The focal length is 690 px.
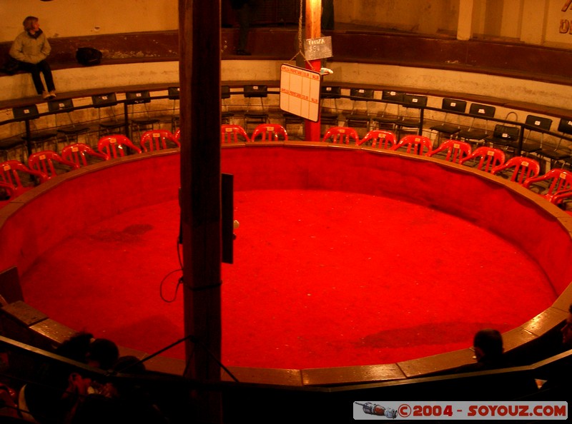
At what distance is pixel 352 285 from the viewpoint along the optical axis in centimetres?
723

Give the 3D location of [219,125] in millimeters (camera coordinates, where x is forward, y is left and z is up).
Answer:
(4059, 392, 510)

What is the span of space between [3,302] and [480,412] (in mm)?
3942

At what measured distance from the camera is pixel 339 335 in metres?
6.36

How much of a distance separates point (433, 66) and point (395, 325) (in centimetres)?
876

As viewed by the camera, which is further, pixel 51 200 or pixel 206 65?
pixel 51 200

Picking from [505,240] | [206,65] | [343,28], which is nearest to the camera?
[206,65]

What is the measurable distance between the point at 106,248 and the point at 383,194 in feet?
12.9

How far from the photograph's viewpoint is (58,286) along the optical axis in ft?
23.6

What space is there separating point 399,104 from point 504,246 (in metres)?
5.11

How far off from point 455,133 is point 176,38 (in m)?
6.32

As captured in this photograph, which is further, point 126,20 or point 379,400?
point 126,20

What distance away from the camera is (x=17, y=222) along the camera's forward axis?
7.33 m

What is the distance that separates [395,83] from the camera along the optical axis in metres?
14.5

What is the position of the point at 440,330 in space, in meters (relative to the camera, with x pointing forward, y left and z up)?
(6.48, -1.44, -1.11)

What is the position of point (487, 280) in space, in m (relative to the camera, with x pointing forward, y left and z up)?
(7.42, -2.17, -0.74)

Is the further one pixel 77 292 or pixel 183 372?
pixel 77 292

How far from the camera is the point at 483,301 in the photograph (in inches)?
275

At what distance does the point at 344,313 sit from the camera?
6711mm

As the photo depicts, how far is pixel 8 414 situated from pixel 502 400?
275 cm

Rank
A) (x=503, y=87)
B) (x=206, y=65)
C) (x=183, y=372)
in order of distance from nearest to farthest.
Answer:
(x=206, y=65) < (x=183, y=372) < (x=503, y=87)

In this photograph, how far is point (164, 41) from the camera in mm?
14609

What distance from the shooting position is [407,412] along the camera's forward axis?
3.59 m
